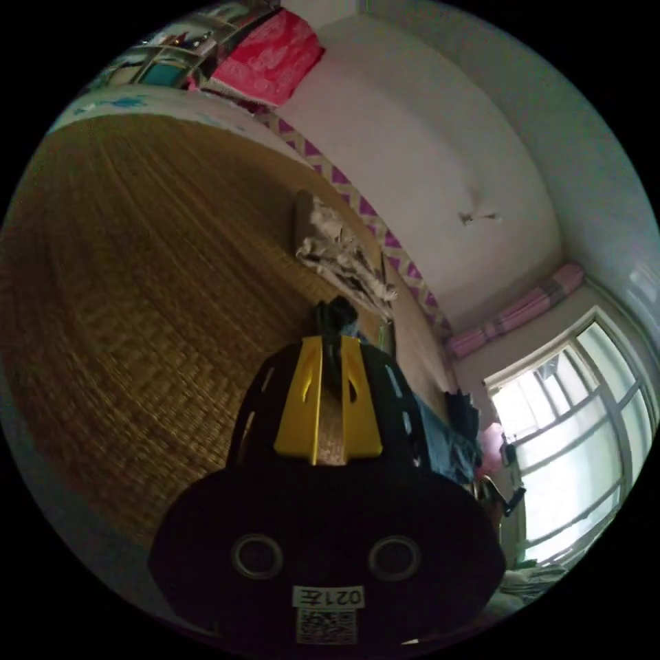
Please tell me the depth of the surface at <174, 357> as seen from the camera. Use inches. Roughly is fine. 4 in
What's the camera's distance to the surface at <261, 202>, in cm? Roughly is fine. 31 cm
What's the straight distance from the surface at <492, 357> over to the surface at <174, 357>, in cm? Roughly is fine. 199 cm
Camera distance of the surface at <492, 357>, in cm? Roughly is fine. 139 cm
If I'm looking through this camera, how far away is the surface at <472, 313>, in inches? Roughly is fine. 65 in
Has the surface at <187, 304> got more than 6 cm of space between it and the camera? Yes
